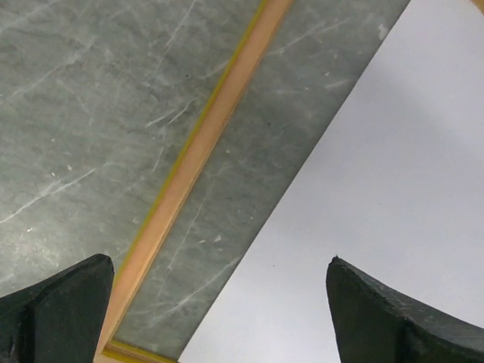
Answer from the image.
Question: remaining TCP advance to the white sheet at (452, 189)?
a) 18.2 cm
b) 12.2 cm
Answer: a

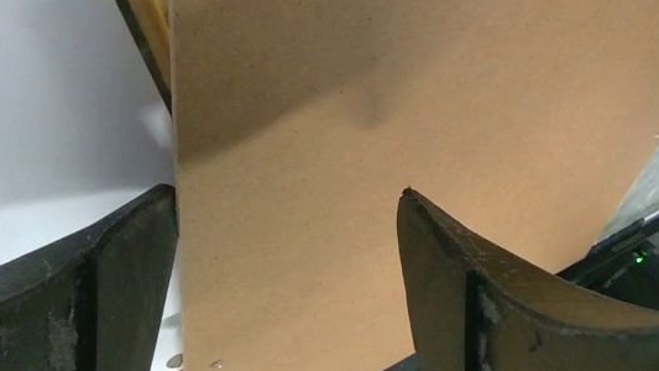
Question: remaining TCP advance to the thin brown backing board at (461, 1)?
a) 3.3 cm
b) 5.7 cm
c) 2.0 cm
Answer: b

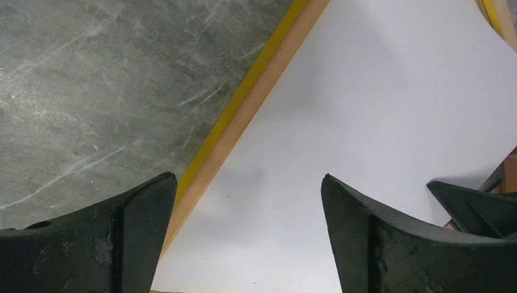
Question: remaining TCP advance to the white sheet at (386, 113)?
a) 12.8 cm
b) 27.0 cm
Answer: a

